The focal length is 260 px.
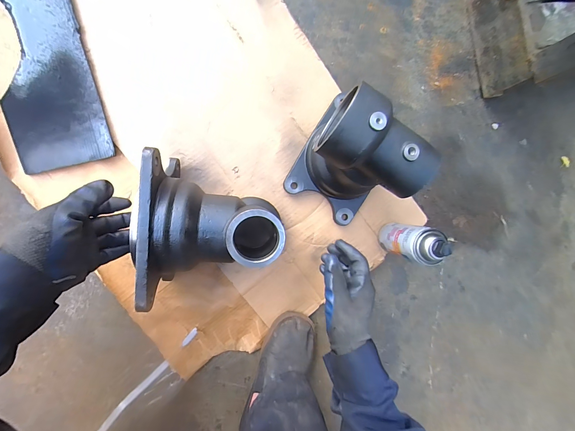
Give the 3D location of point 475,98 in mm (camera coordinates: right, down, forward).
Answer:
(416, -259, 573)

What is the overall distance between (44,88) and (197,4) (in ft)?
0.93

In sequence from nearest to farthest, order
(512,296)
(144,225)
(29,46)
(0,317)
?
(0,317) < (144,225) < (29,46) < (512,296)

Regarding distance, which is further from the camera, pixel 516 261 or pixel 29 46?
pixel 516 261

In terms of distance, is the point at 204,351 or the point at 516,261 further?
the point at 516,261

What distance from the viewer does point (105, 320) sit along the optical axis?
45.9 centimetres

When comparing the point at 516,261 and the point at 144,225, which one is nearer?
the point at 144,225

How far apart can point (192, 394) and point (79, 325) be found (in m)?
0.24

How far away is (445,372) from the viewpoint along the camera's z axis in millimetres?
588

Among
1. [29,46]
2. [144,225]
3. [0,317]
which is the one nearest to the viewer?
[0,317]

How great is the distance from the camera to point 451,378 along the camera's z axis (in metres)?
0.59

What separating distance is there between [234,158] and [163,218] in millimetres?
194

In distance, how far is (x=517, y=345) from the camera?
63.0cm

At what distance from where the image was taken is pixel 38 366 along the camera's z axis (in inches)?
17.78

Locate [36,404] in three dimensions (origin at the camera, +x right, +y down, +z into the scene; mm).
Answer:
(-439, 331, 452)

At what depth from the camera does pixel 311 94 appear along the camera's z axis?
0.49 meters

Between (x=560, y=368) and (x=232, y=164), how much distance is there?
3.169 feet

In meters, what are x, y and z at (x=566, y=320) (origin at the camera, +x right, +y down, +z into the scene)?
(0.701, 0.264, 0.648)

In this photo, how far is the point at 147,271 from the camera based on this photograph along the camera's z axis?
12.74 inches

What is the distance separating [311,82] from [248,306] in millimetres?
444

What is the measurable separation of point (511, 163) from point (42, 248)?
0.85 metres

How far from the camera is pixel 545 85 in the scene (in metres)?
0.57

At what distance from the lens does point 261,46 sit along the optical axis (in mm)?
468
